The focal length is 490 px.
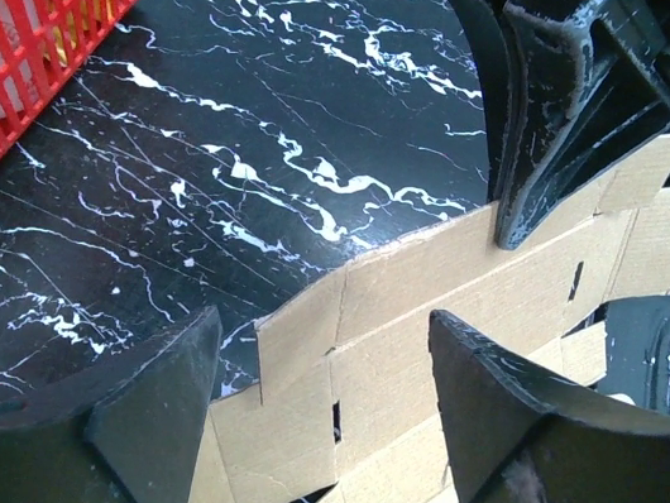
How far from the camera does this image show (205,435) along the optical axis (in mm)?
169

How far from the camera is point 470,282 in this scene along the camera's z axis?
0.22m

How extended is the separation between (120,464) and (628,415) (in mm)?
81

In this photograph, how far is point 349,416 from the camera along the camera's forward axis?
21.6cm

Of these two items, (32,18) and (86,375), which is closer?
(86,375)

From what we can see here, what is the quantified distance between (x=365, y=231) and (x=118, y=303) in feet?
0.58

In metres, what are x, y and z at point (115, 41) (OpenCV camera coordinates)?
(-0.170, -0.163, 0.379)

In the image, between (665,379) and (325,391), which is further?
(665,379)

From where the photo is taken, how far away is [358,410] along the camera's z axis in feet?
0.71

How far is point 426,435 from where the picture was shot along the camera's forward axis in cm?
26.3

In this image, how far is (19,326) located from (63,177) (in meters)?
0.10

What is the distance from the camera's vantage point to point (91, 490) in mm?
71

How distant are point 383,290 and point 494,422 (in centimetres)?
9.3

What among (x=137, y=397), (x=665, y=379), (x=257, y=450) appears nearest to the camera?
(x=137, y=397)

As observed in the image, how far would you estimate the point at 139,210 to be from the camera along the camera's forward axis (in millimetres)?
332

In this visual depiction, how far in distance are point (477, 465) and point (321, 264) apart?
0.820 feet

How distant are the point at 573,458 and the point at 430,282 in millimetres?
138

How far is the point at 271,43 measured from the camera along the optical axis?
413mm

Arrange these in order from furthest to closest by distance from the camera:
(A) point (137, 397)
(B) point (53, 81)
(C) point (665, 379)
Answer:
1. (C) point (665, 379)
2. (B) point (53, 81)
3. (A) point (137, 397)

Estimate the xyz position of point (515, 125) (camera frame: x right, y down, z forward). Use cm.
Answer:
(6.1, -4.3, 16.9)

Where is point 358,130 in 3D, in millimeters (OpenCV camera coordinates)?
(19, -97, 398)

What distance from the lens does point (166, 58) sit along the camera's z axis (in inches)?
15.12
